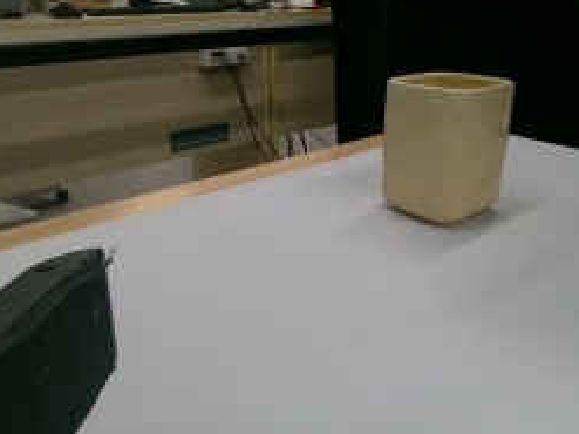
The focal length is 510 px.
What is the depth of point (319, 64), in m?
1.800
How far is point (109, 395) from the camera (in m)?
0.248
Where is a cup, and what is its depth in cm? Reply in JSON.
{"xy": [448, 109], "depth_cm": 37.7}
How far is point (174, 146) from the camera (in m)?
1.587
